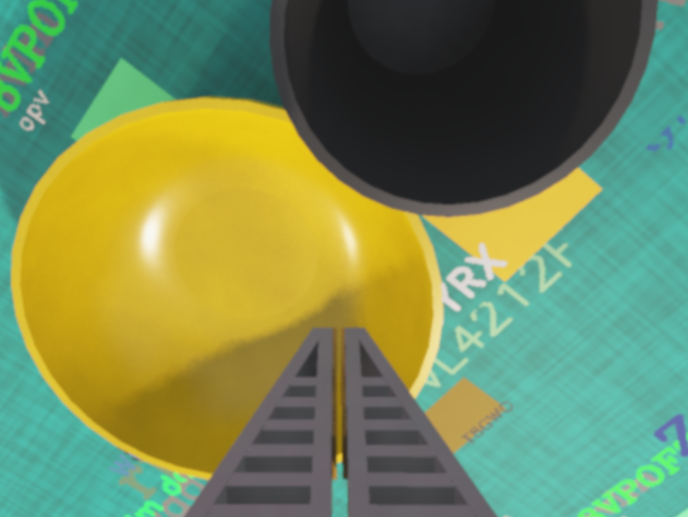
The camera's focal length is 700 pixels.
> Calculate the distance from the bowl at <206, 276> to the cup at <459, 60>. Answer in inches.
Around 4.9 inches, point to point.
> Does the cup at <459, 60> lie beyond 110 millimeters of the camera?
yes
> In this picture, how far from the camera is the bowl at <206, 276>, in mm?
The bowl at <206, 276> sits about 277 millimeters away.
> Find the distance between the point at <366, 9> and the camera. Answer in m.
Its depth is about 0.235 meters.
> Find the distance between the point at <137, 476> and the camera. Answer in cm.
Maybe 32.6 centimeters.
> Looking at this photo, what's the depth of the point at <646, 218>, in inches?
That's 10.5 inches.
